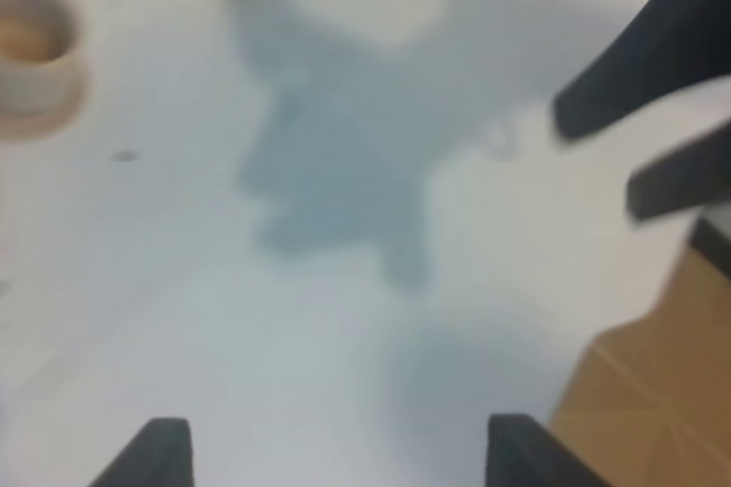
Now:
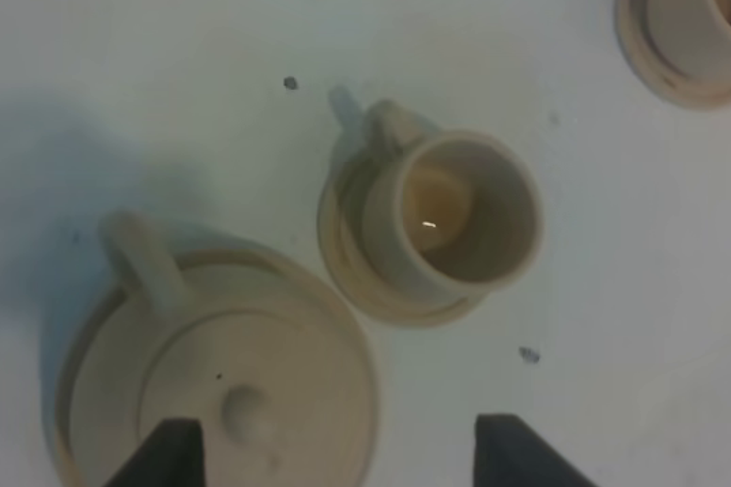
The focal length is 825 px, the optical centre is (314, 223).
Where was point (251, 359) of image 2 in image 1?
out of view
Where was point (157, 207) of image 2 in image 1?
out of view
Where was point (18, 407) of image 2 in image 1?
out of view
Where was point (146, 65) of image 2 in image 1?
out of view
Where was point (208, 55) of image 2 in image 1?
out of view
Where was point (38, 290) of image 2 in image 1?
out of view
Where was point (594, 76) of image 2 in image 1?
out of view
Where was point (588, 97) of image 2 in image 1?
out of view
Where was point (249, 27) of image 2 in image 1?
out of view
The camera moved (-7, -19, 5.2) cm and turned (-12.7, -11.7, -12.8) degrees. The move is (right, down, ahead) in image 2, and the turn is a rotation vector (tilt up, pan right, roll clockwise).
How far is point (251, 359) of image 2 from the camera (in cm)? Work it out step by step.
Same point in image 1: out of view, so can't triangulate
Depth by eye ~ 22.3 cm
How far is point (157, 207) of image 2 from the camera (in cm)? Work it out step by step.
Same point in image 1: out of view, so can't triangulate
Depth by eye ~ 29.4 cm
